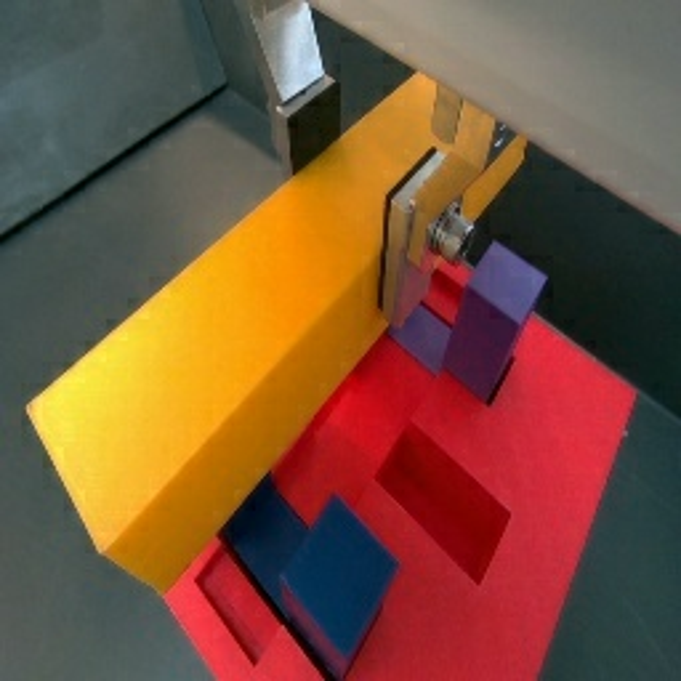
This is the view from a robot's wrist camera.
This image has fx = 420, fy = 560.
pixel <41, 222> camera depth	375 mm.
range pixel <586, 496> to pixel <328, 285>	178 mm.
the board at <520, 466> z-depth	218 mm.
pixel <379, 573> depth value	140 mm.
